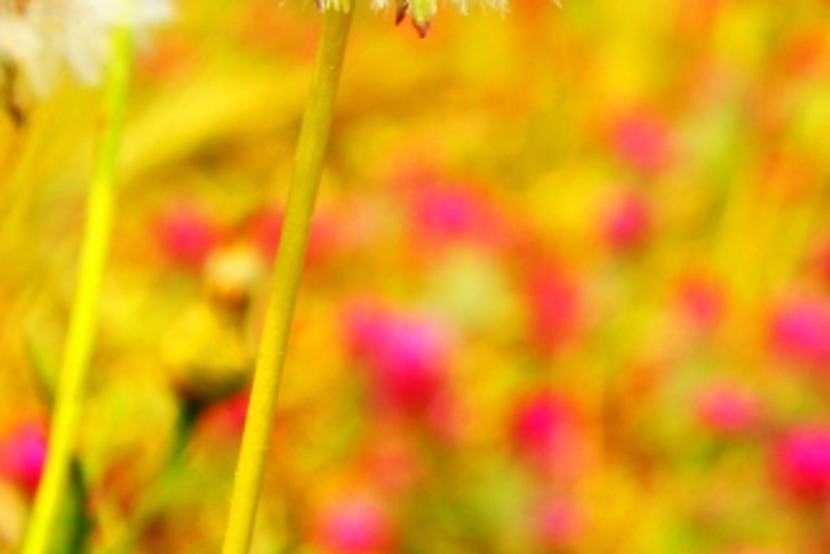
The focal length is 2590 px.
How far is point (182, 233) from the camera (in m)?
0.438
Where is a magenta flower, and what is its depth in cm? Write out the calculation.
Pixel: (402, 356)
Edges: (356, 302), (443, 404)
Apparent size = sqrt((443 - 356)**2 + (404 - 302)**2) = 134 px
Actual size ~ 2.0 cm
Depth = focal length * actual size / apparent size = 2590 * 2.0 / 134 = 38.7 cm
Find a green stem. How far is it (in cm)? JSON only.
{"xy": [57, 448], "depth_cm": 23.6}
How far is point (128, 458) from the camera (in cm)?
43.0
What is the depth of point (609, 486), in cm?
43.2
